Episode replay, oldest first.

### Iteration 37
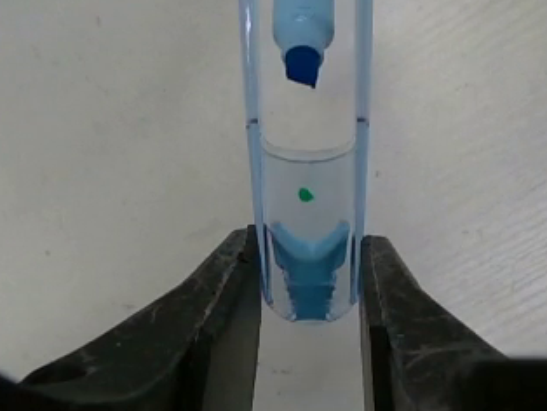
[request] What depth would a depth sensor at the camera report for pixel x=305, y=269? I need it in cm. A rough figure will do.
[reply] Looking through the camera, pixel x=305, y=269 is about 14 cm away.
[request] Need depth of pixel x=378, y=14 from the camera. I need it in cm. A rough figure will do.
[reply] From the lens, pixel x=378, y=14 is about 23 cm away.
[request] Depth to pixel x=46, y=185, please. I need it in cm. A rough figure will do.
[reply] The z-distance from the camera to pixel x=46, y=185 is 25 cm.
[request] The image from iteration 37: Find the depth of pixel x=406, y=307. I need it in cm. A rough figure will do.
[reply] Relative to the camera, pixel x=406, y=307 sits at a depth of 10 cm.

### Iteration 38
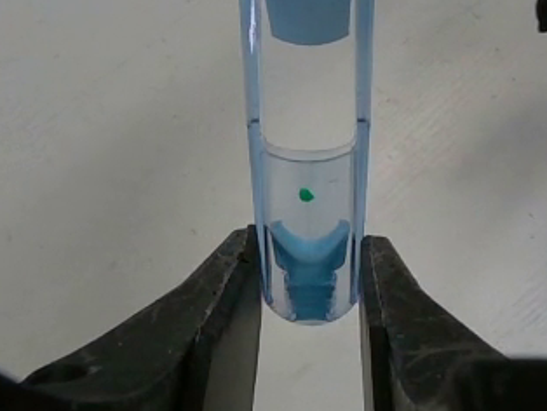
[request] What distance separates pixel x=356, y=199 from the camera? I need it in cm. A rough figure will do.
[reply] The depth at pixel x=356, y=199 is 14 cm.
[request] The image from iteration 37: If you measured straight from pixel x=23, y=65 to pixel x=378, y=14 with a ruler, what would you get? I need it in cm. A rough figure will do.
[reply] The estimated distance from pixel x=378, y=14 to pixel x=23, y=65 is 13 cm.
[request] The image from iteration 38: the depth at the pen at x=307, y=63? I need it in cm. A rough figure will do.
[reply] The pen at x=307, y=63 lies at roughly 13 cm from the camera.

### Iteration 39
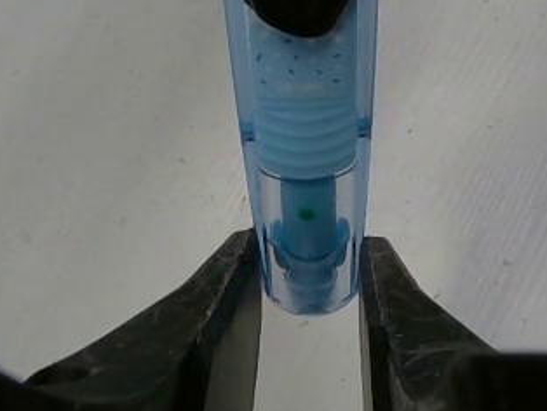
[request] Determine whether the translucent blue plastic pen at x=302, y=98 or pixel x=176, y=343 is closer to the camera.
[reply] Depth-wise, of the translucent blue plastic pen at x=302, y=98 and pixel x=176, y=343, the nearer is pixel x=176, y=343.
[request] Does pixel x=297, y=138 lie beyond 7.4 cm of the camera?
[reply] yes
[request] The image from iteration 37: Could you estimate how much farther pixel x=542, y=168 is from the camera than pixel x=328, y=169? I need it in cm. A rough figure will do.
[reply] Compared with pixel x=328, y=169, pixel x=542, y=168 is farther from the lens by 9 cm.
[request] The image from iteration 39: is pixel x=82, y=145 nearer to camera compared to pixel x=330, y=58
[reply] no
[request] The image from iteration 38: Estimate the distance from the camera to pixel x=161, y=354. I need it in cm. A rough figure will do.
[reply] Measured from the camera, pixel x=161, y=354 is 9 cm away.
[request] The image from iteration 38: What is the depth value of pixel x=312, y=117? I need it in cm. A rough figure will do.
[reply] The image puts pixel x=312, y=117 at a depth of 13 cm.
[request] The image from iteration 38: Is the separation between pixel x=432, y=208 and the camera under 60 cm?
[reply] yes
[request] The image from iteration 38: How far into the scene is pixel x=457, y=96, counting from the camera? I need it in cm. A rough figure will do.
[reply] Seen from the camera, pixel x=457, y=96 lies at a depth of 33 cm.
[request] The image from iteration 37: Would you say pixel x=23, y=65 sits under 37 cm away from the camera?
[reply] yes
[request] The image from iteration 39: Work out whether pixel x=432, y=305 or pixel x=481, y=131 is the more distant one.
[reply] Of pixel x=432, y=305 and pixel x=481, y=131, the more distant from the viewpoint is pixel x=481, y=131.
